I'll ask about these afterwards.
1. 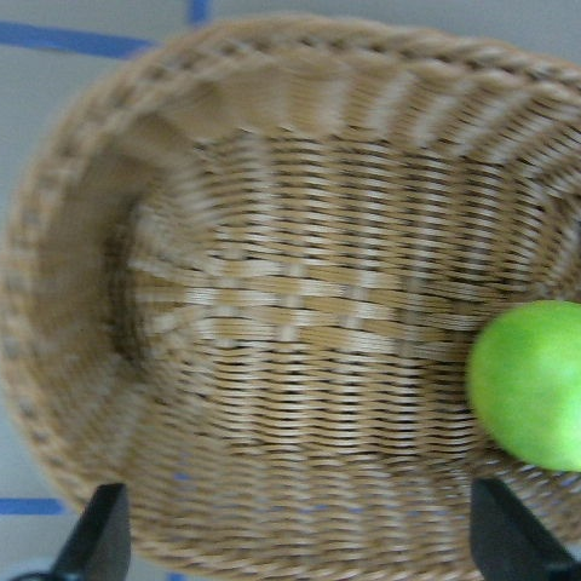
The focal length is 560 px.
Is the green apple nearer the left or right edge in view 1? Right.
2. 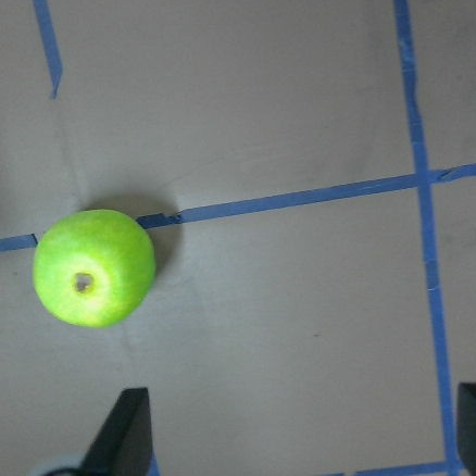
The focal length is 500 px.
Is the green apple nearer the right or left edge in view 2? Left.
